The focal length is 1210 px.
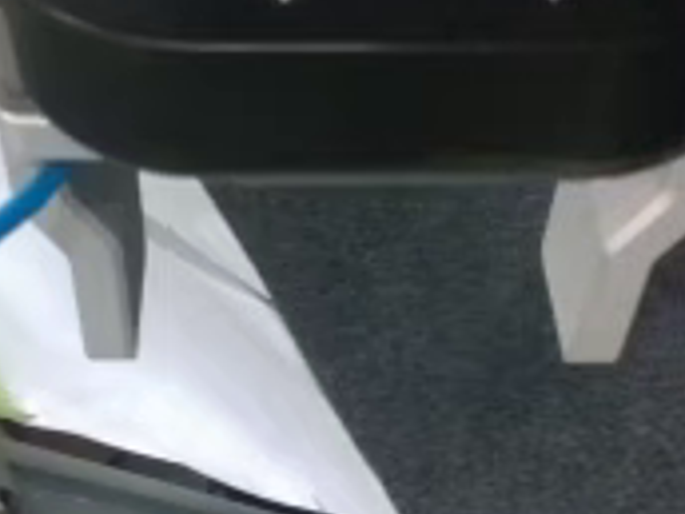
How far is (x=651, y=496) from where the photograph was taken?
0.557m

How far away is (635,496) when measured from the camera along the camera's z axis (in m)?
0.560

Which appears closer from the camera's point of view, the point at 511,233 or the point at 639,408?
the point at 639,408

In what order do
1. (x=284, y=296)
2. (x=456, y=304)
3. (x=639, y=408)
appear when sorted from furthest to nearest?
(x=284, y=296), (x=456, y=304), (x=639, y=408)

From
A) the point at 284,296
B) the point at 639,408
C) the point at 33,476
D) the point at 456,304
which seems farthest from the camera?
the point at 284,296

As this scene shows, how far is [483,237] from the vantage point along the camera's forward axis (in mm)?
663

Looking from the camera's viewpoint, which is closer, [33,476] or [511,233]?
[33,476]

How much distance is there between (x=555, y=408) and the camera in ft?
1.953

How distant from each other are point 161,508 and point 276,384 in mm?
189

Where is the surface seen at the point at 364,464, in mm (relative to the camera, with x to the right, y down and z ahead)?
(11, 104, 607)

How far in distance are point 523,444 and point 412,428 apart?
0.059 m

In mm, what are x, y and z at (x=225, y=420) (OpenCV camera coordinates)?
(-48, 67, 496)

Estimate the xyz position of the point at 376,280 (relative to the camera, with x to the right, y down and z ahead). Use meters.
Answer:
(0.019, 0.013, 0.682)

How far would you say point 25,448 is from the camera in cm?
35.7

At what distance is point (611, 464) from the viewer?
571mm

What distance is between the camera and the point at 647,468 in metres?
0.563

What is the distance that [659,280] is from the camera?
1.955 feet

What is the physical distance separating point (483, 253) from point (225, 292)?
0.141m

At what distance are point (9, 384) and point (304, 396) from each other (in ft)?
0.853

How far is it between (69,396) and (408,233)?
32.3 centimetres

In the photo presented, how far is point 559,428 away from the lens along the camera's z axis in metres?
0.590

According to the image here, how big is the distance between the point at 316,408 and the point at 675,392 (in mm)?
173
